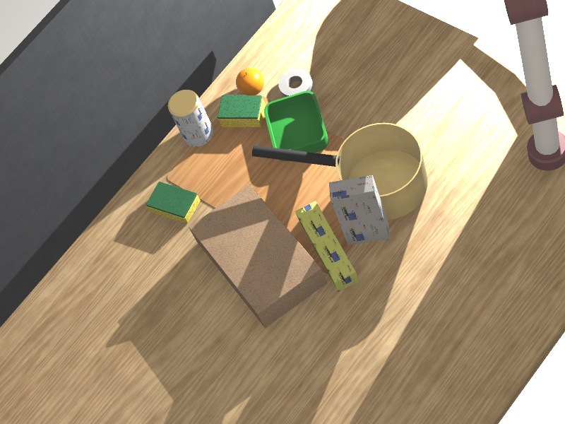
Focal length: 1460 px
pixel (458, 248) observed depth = 9.2 feet
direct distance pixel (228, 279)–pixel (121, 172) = 2.2 feet
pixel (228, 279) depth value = 9.3 feet
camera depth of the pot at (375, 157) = 9.6 feet
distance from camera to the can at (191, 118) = 9.7 feet
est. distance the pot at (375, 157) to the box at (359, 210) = 0.7 feet
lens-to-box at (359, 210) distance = 9.0 feet
